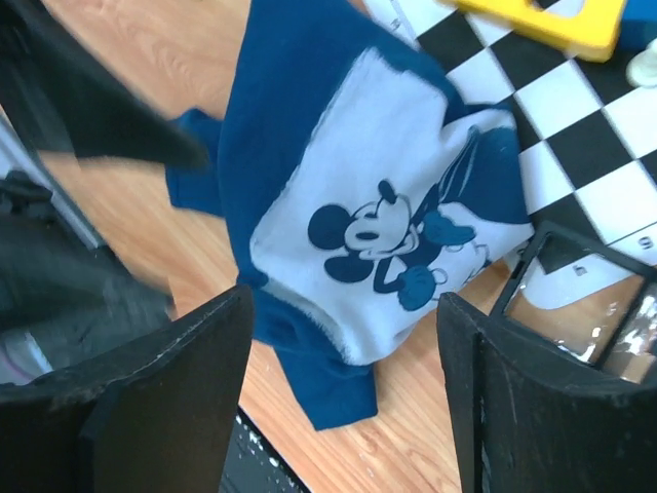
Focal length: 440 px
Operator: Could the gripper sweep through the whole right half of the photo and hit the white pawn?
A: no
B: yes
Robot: B
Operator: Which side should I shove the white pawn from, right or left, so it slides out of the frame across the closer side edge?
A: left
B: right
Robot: A
